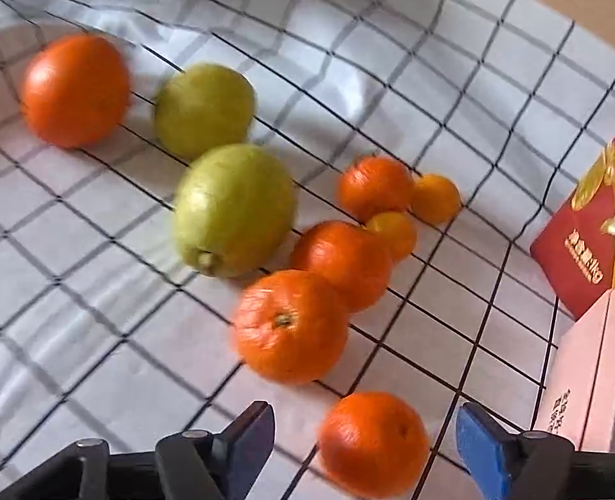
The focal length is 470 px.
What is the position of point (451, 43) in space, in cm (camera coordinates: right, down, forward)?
(10.8, -16.6, 34.2)

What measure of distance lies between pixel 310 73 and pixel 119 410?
26.0 cm

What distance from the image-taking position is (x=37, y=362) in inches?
7.08

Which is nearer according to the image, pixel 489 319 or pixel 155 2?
pixel 489 319

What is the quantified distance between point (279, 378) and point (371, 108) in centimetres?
20.8

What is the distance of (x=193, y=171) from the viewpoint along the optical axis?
0.222 m

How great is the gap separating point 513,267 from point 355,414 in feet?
0.675

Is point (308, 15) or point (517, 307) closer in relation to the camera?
point (517, 307)

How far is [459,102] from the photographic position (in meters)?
0.328

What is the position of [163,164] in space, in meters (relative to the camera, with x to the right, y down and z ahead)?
(-0.091, -0.055, 0.291)

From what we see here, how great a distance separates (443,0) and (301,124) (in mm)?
151

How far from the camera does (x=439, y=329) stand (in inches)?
10.09

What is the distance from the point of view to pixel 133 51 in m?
0.357

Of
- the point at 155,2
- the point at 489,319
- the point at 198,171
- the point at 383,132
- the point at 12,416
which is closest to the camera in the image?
the point at 12,416

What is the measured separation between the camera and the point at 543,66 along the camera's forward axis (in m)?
0.311

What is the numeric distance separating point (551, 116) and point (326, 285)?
0.821 feet

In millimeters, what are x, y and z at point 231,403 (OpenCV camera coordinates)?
(-33, 64, 194)

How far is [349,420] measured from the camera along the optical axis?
16.5 cm

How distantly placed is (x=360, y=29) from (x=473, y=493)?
0.308 metres

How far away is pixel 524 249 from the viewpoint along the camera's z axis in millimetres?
338

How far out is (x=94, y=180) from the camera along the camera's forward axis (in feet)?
0.872

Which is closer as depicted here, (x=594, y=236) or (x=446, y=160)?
(x=594, y=236)

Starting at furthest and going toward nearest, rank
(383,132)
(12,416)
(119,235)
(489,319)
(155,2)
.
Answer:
(155,2), (383,132), (489,319), (119,235), (12,416)
